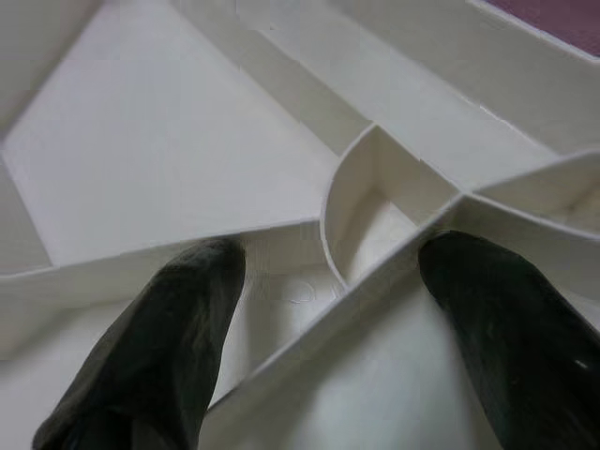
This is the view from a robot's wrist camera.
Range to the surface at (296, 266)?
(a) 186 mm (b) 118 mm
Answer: b
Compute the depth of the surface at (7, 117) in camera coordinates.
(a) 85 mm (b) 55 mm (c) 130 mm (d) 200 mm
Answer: d
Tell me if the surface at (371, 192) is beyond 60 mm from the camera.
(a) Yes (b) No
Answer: a
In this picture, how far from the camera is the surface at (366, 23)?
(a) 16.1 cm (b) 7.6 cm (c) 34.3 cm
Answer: a
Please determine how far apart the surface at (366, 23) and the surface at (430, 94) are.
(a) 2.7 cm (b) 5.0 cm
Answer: b
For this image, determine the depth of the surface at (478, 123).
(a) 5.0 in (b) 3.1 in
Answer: a
